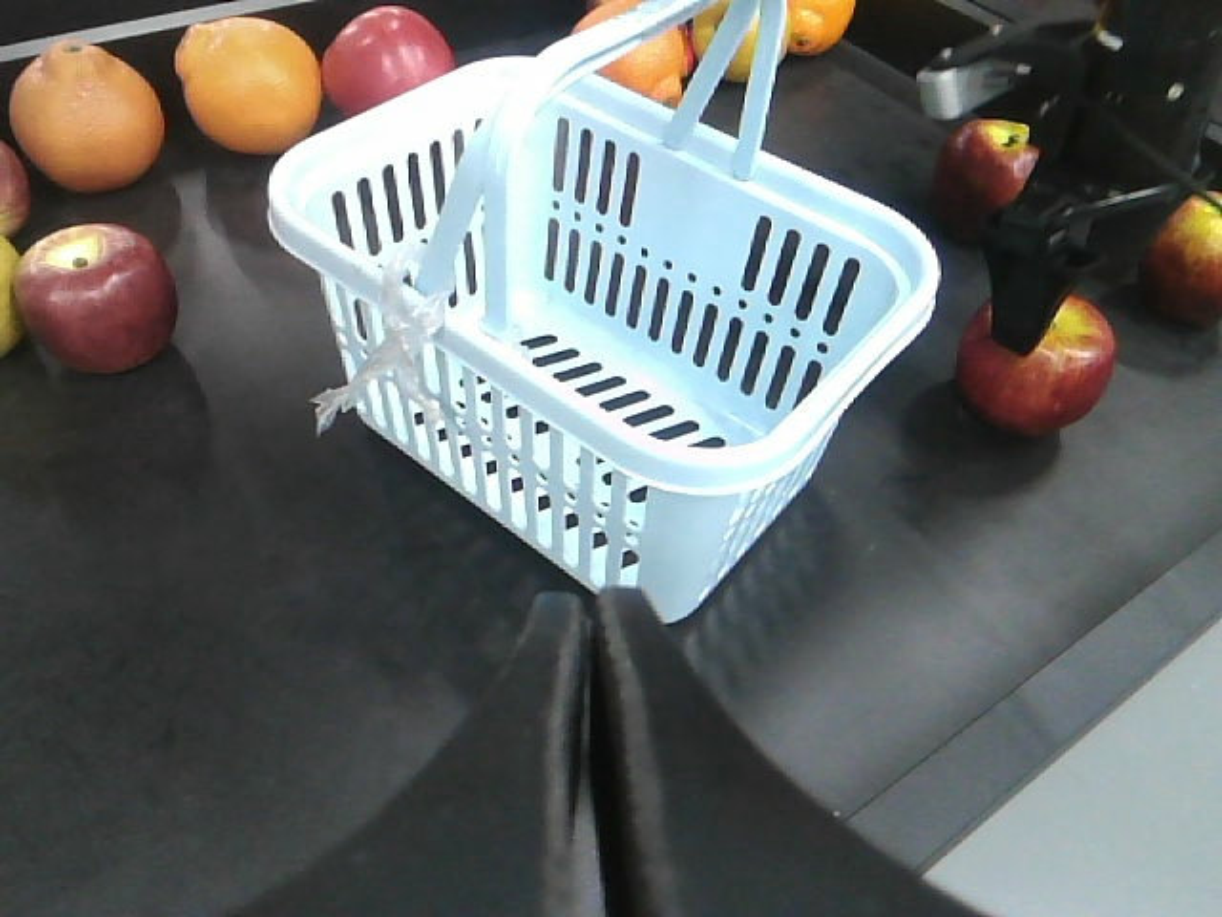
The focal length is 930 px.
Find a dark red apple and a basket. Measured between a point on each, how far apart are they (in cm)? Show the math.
Dark red apple: pixel (986, 161), depth ≈ 61.5 cm
Basket: pixel (673, 300), depth ≈ 51.7 cm
Difference in the image plane ≈ 24.1 cm
Depth difference = 61.5 − 51.7 = 9.8 cm
Straight-line distance = √(difference in the image plane² + depth difference²) = √(24.1² + 9.8²) = 26.0 cm
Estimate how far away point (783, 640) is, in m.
0.440
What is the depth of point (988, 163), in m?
0.614
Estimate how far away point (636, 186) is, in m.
0.510
